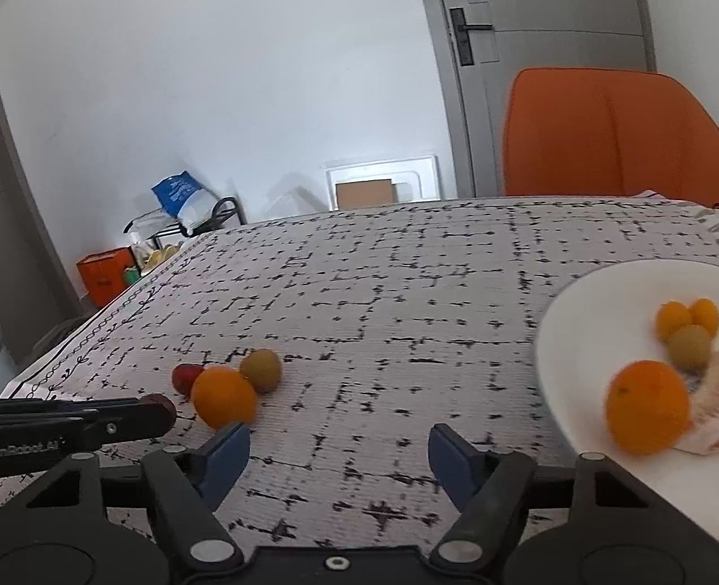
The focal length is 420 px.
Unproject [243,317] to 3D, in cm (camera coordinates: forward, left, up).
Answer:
(33.4, 9.4, -2.0)

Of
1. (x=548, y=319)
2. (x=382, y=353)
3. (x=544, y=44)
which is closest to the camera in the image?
(x=548, y=319)

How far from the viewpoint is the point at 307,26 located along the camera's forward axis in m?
1.46

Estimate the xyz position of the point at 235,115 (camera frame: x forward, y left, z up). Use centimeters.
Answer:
(173.0, 54.5, 80.3)

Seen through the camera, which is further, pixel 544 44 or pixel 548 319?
pixel 544 44

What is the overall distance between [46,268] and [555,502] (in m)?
2.95

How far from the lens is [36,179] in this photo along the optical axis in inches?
83.83

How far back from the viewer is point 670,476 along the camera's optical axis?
0.445ft

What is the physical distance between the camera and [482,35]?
4.340ft

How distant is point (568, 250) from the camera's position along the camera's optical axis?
1.081 ft

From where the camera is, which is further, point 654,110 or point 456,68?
point 456,68

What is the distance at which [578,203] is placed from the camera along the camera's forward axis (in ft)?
1.39

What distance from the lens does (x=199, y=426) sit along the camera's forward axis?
9.22 inches

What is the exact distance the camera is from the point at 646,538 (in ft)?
0.16

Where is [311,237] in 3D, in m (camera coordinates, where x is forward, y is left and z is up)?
(0.474, 0.053, 0.063)

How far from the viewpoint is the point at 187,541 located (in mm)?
54

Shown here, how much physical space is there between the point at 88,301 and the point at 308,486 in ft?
9.23

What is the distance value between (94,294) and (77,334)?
2.35 m

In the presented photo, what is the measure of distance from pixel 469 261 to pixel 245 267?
0.23 m

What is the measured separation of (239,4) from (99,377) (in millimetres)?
1762

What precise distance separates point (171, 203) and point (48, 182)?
48.96 inches

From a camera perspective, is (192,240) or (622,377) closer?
(622,377)

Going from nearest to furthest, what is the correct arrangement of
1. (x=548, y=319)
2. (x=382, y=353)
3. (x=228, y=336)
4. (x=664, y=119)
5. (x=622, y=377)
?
(x=622, y=377) → (x=548, y=319) → (x=382, y=353) → (x=228, y=336) → (x=664, y=119)
